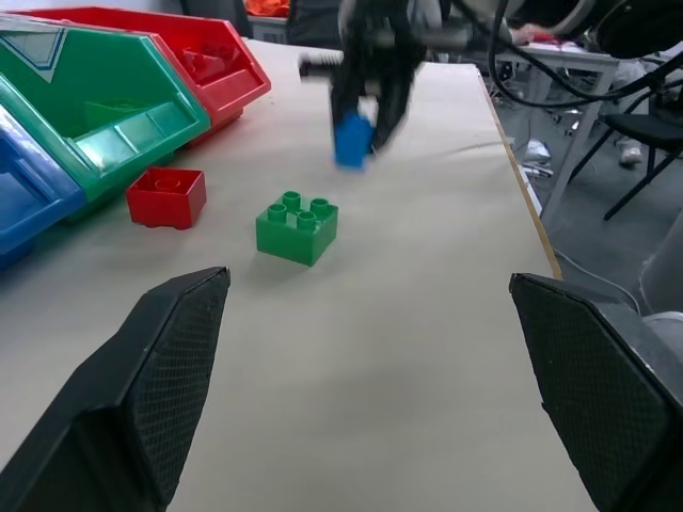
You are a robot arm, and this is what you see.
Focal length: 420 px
The camera is separated from pixel 207,261 by 8.3 inches.
Between pixel 298,259 and pixel 152,128, the one that comes first in depth is pixel 298,259.
Of pixel 169,61 and pixel 146,351, the one farther from the camera is pixel 169,61.
The camera is separated from pixel 633,393 by 2.4 inches.
